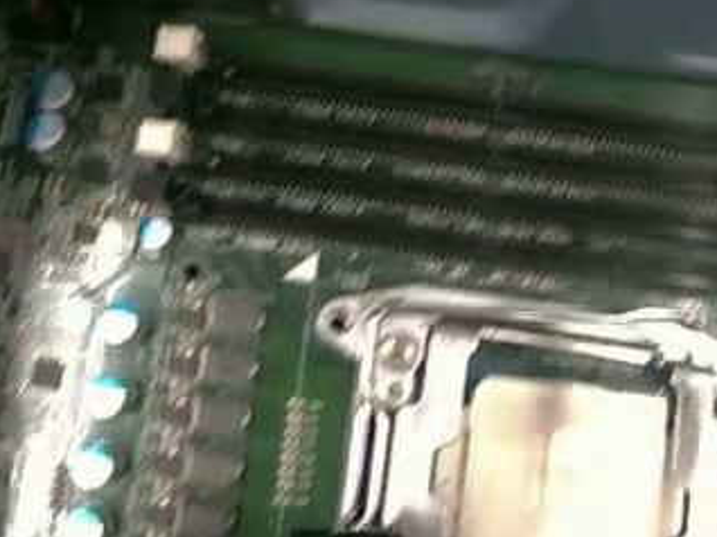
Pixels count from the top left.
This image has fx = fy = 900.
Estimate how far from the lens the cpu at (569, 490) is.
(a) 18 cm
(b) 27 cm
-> (a) 18 cm
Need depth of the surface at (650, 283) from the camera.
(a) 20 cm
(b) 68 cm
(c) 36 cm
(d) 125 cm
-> (a) 20 cm
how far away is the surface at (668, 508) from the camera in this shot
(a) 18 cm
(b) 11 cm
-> (a) 18 cm
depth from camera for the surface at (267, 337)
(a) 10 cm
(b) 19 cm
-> (b) 19 cm
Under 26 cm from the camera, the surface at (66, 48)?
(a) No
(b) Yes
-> (b) Yes
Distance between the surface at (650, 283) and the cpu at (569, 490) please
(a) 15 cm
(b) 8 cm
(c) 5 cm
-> (c) 5 cm
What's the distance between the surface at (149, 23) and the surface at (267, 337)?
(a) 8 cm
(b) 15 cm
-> (a) 8 cm
